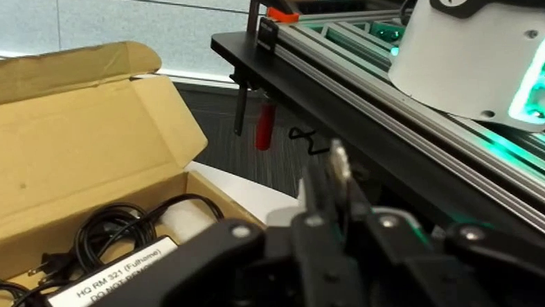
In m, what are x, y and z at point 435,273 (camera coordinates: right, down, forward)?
(0.031, 0.023, 0.102)

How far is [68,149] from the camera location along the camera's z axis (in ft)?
1.50

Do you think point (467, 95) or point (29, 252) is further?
point (467, 95)

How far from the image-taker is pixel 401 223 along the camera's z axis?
0.427 ft

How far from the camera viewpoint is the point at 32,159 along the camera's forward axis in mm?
432

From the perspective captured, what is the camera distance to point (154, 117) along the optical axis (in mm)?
528

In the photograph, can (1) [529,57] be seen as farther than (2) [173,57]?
No

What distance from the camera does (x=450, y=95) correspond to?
1.624 feet

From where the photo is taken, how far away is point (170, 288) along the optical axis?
99mm

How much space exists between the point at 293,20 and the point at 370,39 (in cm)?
10.5

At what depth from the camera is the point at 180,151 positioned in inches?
20.50

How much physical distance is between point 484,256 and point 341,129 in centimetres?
40.8

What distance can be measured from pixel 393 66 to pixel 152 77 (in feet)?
0.85

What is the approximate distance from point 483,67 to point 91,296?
0.39 m

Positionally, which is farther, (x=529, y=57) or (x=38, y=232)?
(x=529, y=57)

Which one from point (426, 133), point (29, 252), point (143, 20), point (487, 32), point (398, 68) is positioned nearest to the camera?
point (29, 252)

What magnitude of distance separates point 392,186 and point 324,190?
337 mm

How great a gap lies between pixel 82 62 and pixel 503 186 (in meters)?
0.40

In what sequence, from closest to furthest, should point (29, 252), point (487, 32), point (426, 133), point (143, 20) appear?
point (29, 252) → point (487, 32) → point (426, 133) → point (143, 20)

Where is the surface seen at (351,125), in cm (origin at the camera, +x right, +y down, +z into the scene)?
(8.0, -2.9, 53.3)

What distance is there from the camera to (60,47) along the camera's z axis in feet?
8.13

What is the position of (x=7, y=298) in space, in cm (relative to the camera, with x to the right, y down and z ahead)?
(-20.0, 11.0, 37.1)

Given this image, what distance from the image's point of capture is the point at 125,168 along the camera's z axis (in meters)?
0.48
